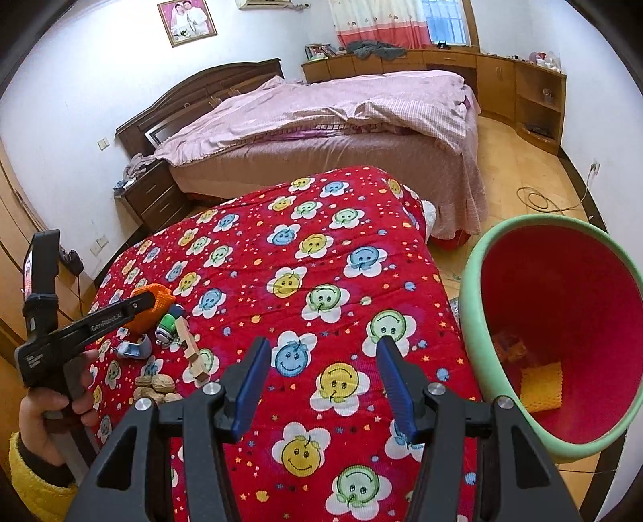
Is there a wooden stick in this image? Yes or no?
yes
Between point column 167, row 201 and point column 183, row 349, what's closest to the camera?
point column 183, row 349
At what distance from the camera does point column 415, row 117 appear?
22.5 in
